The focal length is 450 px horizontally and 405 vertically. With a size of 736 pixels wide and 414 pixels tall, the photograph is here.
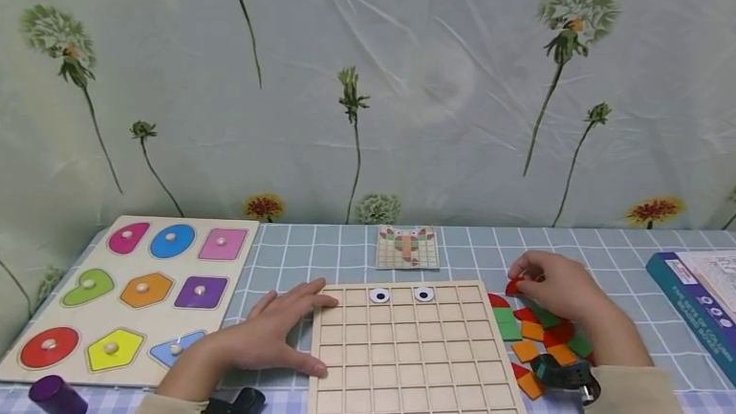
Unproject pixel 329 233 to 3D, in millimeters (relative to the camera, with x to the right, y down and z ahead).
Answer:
(-59, 45, 692)

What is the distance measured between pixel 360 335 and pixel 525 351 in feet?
0.629

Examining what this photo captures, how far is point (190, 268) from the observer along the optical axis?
61.4 centimetres

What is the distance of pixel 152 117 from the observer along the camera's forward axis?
0.618 m

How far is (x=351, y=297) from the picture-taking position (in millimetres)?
571

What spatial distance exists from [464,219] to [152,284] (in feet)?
1.537

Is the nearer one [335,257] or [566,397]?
[566,397]

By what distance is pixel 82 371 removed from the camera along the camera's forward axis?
48.8 cm

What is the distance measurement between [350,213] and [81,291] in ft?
1.263

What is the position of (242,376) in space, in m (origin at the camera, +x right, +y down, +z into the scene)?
(-0.140, 0.210, 0.495)

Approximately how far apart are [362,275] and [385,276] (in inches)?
1.26

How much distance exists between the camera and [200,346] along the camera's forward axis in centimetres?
43.4

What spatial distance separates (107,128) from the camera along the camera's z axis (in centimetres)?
62.5

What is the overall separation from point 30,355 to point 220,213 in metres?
0.323

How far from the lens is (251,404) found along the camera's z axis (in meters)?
0.453

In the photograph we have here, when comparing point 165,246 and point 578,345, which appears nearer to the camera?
point 578,345

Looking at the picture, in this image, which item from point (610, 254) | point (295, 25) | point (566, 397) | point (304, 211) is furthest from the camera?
point (304, 211)

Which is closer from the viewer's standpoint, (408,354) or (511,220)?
(408,354)

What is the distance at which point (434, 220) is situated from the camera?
0.721m

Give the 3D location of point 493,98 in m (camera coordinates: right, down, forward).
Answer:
(0.164, -0.158, 0.588)

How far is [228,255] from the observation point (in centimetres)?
63.8

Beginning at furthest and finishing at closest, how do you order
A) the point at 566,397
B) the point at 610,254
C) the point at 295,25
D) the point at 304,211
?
the point at 304,211, the point at 610,254, the point at 295,25, the point at 566,397

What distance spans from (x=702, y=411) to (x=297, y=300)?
45.5cm
